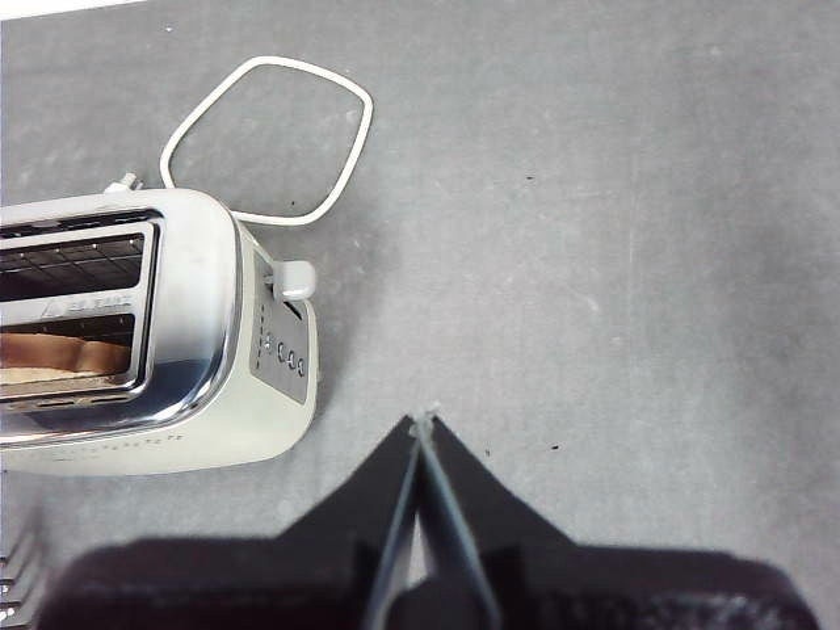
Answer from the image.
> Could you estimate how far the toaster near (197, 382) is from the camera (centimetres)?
32.6
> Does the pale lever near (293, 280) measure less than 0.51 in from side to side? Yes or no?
no
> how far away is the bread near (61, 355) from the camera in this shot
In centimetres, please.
30.8
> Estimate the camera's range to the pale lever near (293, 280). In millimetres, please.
387
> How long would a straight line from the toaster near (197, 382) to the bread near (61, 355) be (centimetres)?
6.8
